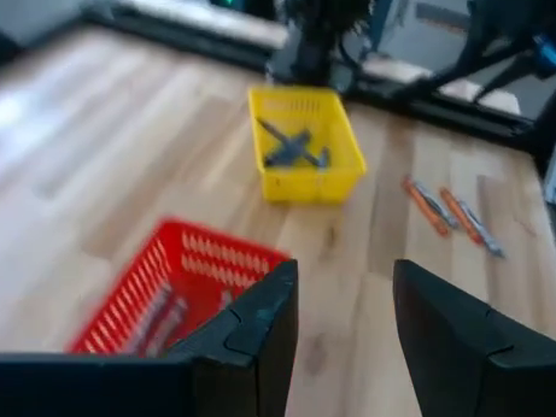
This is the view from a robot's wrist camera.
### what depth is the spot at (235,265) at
33.7 cm

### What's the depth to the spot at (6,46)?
54.1 cm

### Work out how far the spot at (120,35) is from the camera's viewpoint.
64.3 cm

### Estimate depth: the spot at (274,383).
7.0 cm

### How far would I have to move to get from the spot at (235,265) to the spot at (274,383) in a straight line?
27.0 cm

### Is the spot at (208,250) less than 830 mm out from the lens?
yes

